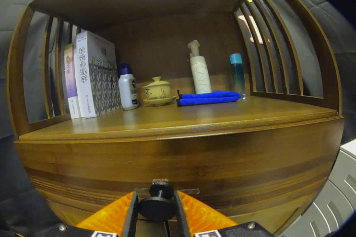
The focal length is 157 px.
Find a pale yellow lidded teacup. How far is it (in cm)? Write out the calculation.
Pixel: (157, 90)
Endpoints: (141, 92), (171, 90)
Size in the image = √((171 − 141)² + (92 − 90)²) = 30 px
Real size ≈ 7.7 cm
Depth = focal length × real size / size in the image = 157 × 7.7 / 30 = 40.3 cm
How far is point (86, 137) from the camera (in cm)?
18.0
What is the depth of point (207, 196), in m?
0.154
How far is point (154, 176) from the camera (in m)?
0.163
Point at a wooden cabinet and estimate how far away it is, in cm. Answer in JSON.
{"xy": [180, 160], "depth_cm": 15.4}
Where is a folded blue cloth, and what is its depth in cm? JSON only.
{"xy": [209, 98], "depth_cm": 31.4}
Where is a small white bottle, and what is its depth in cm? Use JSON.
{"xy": [128, 88], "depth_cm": 37.6}
